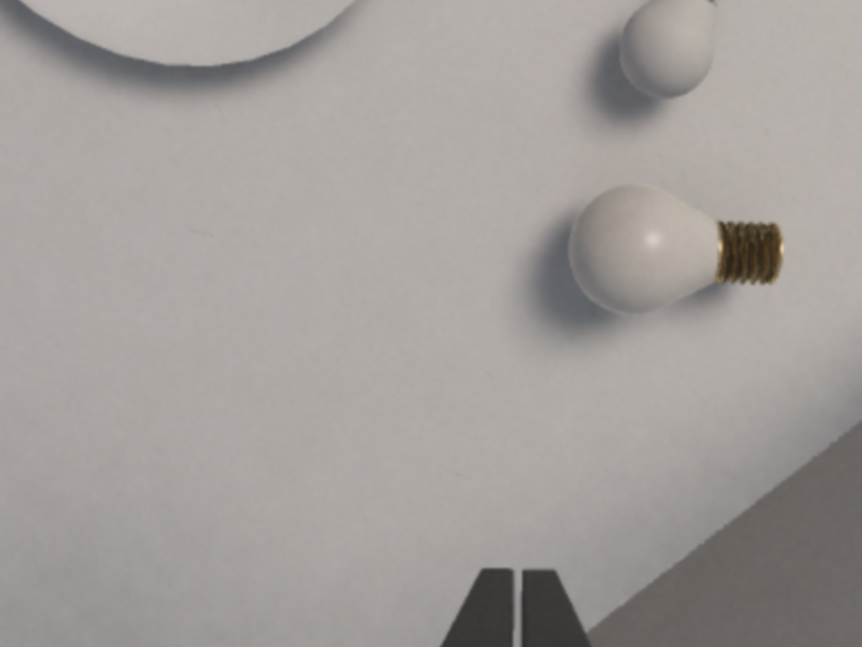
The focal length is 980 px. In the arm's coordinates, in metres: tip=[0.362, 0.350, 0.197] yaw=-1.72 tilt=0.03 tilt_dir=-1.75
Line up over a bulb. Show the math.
Bulb: at (663, 251)
Spot straight below the gripper: (501, 200)
Offset right in the picture: about 0.060 m
Offset up in the picture: about -0.008 m
Picture right, in the arm's axes = (cos(yaw), sin(yaw)) = (cos(-1.72), sin(-1.72)) = (-0.149, -0.989)
Picture up, in the arm's axes = (-sin(yaw), cos(yaw)) = (0.989, -0.149)
Move = offset right * picture right + offset up * picture up = 0.060 * (-0.149, -0.989) + (-0.008) * (0.989, -0.149) = (-0.017, -0.058) m
New position = tip + move = (0.362, 0.350) + (-0.017, -0.058) = (0.345, 0.292) m
Distance to move = sqrt((-0.017)^2 + (-0.058)^2) = 0.060 m
Lined up before the move (within 0.02 m)? 0.060 >= 0.02, so no
